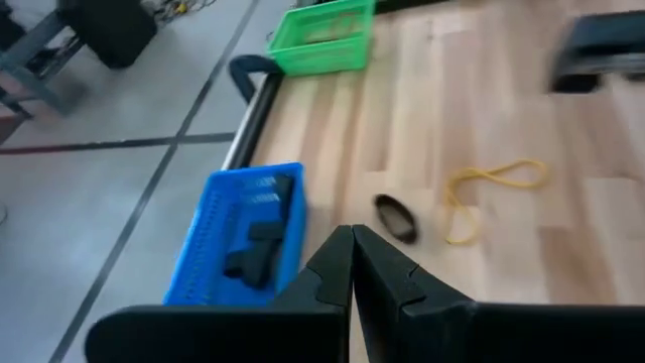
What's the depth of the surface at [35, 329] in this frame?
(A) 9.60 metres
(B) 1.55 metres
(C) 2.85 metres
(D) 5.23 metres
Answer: B
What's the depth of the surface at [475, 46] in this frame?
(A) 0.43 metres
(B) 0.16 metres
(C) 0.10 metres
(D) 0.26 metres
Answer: A
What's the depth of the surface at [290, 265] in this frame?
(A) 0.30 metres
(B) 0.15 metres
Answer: A
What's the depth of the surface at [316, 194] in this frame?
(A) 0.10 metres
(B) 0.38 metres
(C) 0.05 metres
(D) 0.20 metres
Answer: B
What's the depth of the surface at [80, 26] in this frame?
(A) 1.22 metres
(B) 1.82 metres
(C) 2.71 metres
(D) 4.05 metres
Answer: C
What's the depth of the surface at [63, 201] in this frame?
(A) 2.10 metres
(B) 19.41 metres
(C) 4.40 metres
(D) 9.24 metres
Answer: A
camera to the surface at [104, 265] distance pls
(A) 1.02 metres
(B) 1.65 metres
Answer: B
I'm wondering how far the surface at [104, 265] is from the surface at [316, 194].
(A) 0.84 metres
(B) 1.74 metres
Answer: B
